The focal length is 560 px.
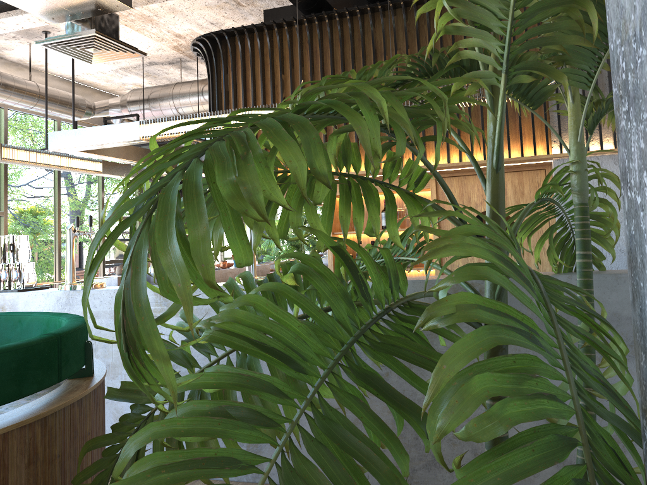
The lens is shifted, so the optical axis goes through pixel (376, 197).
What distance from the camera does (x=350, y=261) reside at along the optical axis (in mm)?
1575

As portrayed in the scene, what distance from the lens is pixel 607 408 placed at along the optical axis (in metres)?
2.90

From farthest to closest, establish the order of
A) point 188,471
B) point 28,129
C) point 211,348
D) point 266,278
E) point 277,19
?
point 28,129 → point 277,19 → point 266,278 → point 211,348 → point 188,471

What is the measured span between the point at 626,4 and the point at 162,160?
0.85 meters

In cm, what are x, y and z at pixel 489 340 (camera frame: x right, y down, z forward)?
(18, 23, 89)

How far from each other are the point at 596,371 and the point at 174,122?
12.7 feet

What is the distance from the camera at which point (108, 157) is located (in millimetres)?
5070

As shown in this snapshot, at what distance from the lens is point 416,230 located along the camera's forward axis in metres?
1.20

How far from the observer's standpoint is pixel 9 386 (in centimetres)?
168

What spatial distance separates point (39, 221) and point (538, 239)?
7.85 m

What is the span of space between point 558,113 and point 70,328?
3730 mm

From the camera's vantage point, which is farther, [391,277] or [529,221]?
[529,221]

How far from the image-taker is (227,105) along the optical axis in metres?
5.42

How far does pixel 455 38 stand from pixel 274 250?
10.6m

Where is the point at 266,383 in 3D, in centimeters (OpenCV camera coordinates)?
(-25, 41, 125)

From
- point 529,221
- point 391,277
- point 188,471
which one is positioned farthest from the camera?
point 529,221

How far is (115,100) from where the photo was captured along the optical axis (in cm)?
889

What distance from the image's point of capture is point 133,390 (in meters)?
1.79

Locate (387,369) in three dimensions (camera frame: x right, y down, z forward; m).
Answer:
(0.06, 0.99, 3.23)

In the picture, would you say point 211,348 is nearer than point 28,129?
Yes

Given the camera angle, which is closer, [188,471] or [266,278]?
[188,471]

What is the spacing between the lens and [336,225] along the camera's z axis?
5.66 m

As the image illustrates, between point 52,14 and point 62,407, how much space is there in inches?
145
